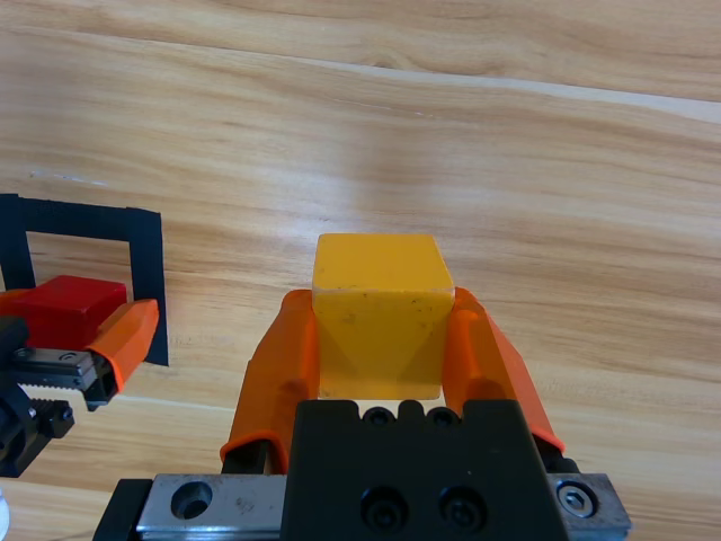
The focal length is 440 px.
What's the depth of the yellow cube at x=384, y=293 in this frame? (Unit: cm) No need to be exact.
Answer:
Roughly 12 centimetres from the viewpoint.
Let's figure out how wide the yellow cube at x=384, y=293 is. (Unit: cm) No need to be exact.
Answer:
4 centimetres
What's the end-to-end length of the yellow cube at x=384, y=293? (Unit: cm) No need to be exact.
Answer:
Roughly 5 centimetres at its longest.
